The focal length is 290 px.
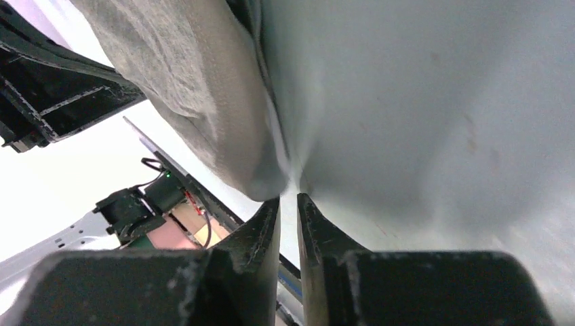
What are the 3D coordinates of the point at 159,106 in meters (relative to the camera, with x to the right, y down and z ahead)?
(-0.081, -0.036, 0.179)

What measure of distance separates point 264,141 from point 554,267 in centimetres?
9.6

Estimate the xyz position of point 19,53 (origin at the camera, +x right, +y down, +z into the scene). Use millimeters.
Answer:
(-188, -76, 201)

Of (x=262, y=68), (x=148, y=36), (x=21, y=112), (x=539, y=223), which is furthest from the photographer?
(x=21, y=112)

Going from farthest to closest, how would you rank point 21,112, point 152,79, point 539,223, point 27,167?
point 27,167, point 21,112, point 152,79, point 539,223

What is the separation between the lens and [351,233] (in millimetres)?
136

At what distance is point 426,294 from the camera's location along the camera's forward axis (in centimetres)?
3.2

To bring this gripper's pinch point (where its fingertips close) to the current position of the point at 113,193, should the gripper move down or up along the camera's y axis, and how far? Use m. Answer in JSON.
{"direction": "down", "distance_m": 0.035}

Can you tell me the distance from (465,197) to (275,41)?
2.62 inches

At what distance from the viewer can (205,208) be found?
521mm

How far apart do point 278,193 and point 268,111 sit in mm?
50

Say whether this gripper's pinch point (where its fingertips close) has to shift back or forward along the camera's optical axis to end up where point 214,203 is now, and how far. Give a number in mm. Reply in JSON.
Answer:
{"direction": "forward", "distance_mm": 303}

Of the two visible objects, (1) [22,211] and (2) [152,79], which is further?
(1) [22,211]

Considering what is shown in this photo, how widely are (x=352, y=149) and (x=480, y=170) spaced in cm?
3.7

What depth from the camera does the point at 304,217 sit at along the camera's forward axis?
108 mm

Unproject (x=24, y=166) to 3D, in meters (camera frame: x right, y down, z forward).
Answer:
(-0.596, 0.004, 0.649)

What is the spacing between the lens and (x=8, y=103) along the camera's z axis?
21.3 cm

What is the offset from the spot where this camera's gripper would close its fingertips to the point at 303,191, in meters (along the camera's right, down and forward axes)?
(0.007, -0.003, -0.001)

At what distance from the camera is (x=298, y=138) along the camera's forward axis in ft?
0.378

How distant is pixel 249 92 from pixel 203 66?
0.019 m

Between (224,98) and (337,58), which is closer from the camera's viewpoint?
(337,58)

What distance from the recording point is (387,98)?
0.069 meters

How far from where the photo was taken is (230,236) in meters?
0.090

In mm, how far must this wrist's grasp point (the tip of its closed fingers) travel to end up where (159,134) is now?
335

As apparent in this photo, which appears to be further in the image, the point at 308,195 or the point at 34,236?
the point at 34,236

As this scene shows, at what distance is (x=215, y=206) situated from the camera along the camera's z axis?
45.7 cm

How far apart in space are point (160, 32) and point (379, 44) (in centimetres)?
9.4
